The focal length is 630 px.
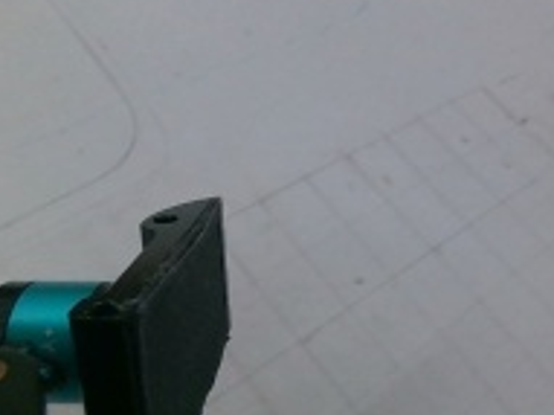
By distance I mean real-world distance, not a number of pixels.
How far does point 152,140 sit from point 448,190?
0.357 ft

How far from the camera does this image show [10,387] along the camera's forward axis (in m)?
0.07

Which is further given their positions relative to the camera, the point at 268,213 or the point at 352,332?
the point at 268,213

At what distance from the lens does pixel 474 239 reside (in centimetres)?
22.2

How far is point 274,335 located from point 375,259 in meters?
0.04

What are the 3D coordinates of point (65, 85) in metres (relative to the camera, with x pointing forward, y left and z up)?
(0.234, 0.074, 0.043)

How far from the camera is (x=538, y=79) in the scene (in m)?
0.28

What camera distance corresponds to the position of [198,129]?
23.2 cm

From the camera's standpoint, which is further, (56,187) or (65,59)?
(65,59)

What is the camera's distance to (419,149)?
0.24m

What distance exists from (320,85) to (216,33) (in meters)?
0.05

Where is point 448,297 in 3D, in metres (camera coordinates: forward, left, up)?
(0.207, -0.058, -0.030)

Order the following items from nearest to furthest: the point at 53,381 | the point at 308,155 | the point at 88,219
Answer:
the point at 53,381 < the point at 88,219 < the point at 308,155

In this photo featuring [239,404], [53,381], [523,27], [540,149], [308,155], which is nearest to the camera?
[53,381]

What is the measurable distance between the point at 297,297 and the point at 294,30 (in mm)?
126

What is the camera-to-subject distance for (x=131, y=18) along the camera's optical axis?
0.26m

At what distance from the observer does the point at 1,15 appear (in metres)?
0.25

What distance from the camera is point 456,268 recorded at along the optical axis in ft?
0.70

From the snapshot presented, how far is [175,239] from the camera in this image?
0.09m

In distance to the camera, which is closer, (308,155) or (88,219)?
(88,219)

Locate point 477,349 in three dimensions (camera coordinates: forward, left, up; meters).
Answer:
(0.197, -0.065, -0.046)

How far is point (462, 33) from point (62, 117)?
0.588 feet

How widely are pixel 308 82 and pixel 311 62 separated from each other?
0.040ft
